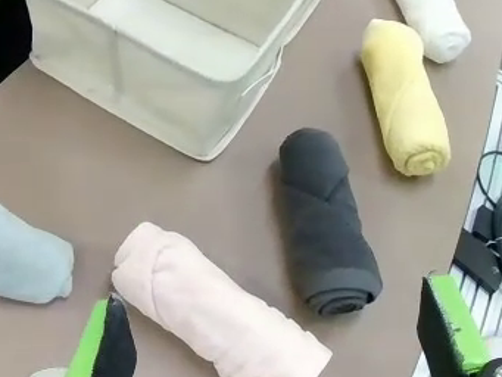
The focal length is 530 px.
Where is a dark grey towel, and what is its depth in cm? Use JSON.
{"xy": [333, 267], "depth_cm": 50.4}
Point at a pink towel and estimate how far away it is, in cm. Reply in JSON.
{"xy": [265, 358], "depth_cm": 44.0}
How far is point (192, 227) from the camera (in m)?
0.578
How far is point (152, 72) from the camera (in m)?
0.545
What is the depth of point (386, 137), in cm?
66.7
